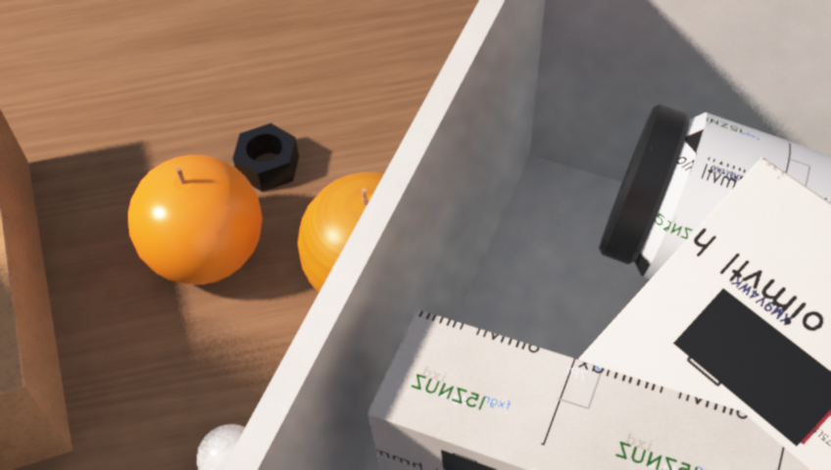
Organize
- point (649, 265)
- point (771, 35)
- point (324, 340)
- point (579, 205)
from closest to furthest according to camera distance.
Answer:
point (324, 340) → point (649, 265) → point (771, 35) → point (579, 205)

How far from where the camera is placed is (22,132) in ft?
1.959

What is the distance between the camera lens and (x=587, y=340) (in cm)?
50.2

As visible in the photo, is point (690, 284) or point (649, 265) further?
point (649, 265)

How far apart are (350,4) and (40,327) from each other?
29.0 cm

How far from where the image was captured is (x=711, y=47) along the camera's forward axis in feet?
1.519

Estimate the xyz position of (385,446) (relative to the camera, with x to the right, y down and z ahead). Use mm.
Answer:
(-10, 71, 337)

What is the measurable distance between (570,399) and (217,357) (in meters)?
0.238

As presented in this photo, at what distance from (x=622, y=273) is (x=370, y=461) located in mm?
177

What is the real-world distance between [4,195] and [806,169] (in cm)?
36.5

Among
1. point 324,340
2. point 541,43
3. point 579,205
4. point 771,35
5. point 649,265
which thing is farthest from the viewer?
point 579,205

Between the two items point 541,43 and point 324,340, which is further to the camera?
point 541,43

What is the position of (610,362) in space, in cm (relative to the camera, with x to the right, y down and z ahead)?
(6.4, 4.2, 33.3)

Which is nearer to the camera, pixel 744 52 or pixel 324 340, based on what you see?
pixel 324 340

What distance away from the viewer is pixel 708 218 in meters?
0.336

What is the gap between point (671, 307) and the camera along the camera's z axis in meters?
0.332

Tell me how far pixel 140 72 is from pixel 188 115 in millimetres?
50

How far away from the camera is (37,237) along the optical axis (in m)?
0.545

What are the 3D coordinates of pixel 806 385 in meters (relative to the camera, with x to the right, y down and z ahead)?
(0.119, 0.046, 0.308)

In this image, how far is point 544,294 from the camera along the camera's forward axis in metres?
0.519

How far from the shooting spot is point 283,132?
1.866 feet

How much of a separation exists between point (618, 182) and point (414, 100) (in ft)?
0.433

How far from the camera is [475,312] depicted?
513 millimetres
